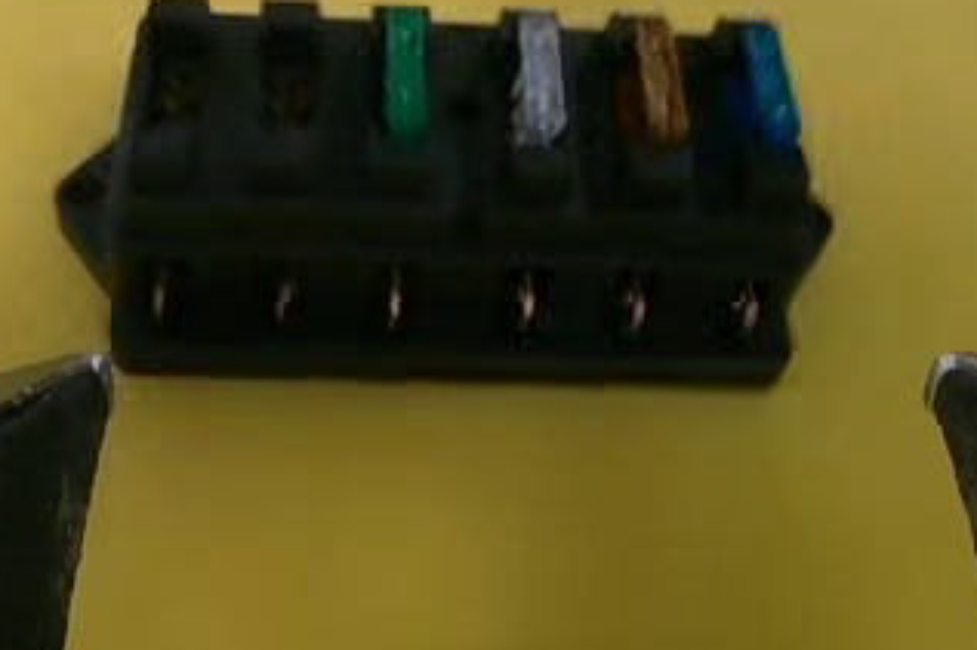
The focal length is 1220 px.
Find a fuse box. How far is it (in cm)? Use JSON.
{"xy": [451, 192], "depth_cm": 15.8}
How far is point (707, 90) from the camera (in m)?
0.168
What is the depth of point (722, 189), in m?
0.160
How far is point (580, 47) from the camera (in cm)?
17.1
